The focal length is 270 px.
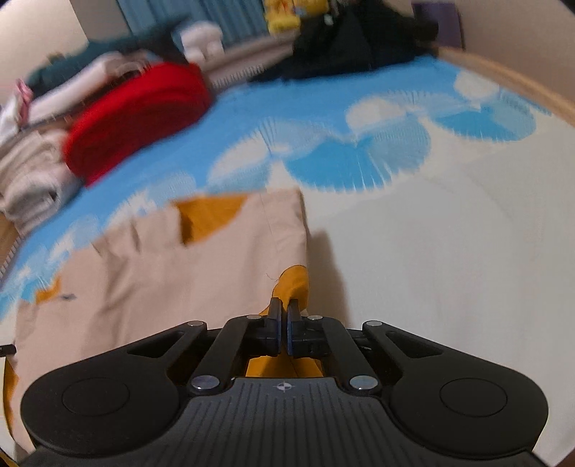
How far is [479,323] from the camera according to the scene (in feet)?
0.582

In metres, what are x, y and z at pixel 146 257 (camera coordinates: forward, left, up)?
(0.299, 0.172, -0.020)

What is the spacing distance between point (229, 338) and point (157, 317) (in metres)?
0.207

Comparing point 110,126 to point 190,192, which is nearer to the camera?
point 190,192

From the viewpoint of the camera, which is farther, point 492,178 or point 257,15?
point 257,15

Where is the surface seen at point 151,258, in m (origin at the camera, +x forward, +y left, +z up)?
(0.296, 0.163, -0.022)

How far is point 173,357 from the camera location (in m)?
0.064

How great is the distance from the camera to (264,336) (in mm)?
92

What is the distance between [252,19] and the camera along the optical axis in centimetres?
136.1

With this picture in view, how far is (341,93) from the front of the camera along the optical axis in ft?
1.926

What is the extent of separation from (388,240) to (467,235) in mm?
89

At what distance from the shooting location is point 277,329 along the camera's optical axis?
9.7 cm

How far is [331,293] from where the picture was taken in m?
0.249

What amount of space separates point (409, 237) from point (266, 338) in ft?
0.726

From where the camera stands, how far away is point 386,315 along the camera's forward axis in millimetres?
216

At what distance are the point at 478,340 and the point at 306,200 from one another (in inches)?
10.36

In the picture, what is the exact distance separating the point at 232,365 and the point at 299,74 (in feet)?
2.927

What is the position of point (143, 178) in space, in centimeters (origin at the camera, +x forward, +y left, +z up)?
(62.5, 37.7, 16.5)

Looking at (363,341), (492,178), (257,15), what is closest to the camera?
(363,341)

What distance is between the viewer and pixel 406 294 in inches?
8.74

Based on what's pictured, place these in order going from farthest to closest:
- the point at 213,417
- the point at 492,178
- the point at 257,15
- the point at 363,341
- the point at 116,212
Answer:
the point at 257,15, the point at 116,212, the point at 492,178, the point at 363,341, the point at 213,417

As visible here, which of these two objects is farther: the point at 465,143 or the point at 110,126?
the point at 110,126

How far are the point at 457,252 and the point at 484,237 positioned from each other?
4.1cm
